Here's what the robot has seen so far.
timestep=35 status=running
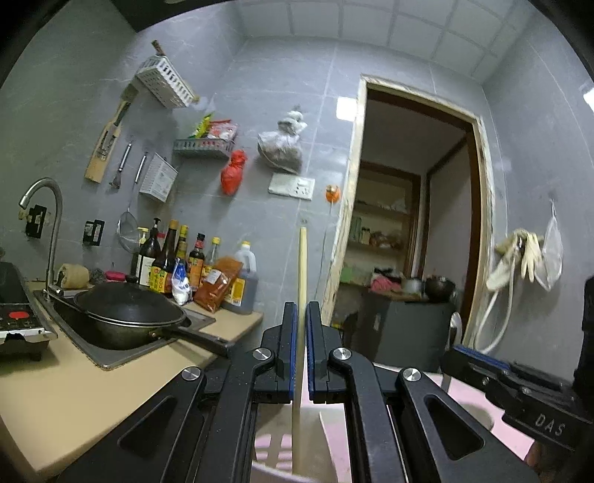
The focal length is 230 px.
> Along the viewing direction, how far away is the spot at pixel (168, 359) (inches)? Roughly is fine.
Approx. 12 inches.
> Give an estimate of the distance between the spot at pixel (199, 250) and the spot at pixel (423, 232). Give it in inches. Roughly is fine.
Approx. 75 inches.
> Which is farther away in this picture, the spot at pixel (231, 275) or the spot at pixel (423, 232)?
The spot at pixel (423, 232).
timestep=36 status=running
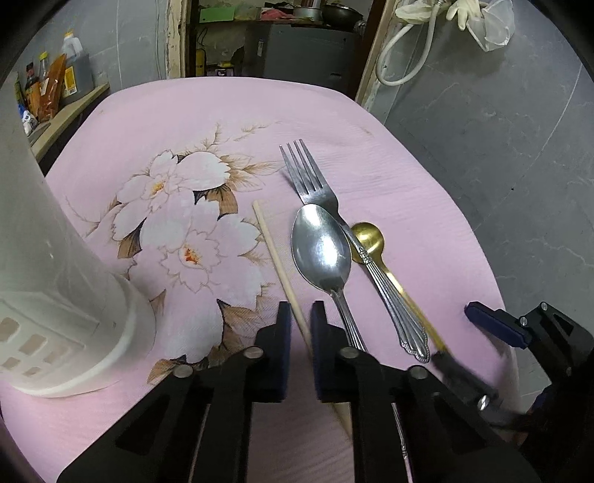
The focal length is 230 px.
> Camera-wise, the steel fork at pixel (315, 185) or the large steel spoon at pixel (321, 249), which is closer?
The large steel spoon.
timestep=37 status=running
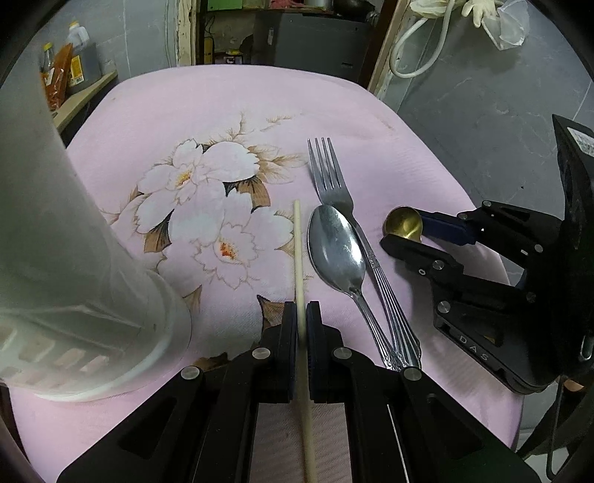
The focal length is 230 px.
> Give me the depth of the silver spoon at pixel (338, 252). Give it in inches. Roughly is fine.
Approx. 5 inches.
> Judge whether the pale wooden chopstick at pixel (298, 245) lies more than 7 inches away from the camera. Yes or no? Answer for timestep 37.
No.
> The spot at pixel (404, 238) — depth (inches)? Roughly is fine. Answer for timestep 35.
Approx. 83 inches.
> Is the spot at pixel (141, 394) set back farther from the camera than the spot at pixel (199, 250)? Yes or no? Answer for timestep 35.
No.
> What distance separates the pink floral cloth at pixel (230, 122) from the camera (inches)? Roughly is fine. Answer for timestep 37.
Approx. 8 inches.
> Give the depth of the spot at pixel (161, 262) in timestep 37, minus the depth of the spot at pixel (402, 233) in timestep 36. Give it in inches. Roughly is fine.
-2 inches.
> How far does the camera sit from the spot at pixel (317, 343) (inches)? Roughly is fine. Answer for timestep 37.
Approx. 3 inches.
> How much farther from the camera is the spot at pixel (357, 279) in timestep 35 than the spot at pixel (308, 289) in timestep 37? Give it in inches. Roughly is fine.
76 inches.
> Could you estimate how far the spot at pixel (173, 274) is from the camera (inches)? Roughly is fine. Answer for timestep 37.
Approx. 5 inches.
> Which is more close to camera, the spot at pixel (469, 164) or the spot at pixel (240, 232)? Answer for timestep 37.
The spot at pixel (240, 232).
